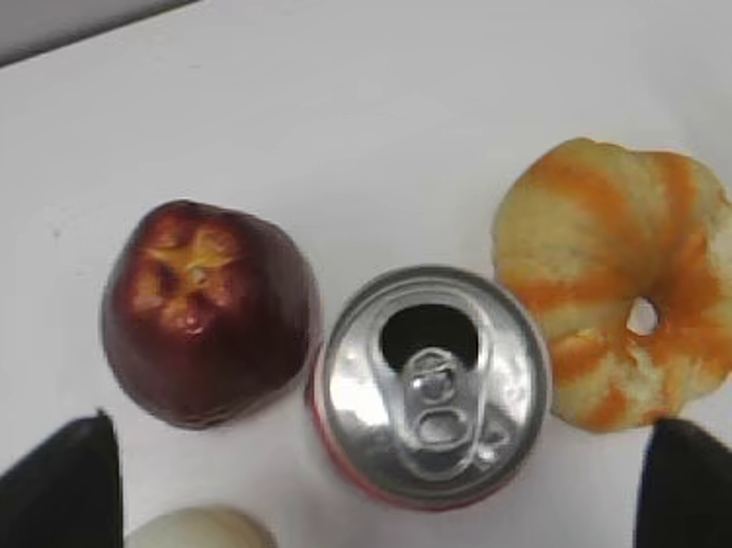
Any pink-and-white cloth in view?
No
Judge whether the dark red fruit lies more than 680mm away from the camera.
No
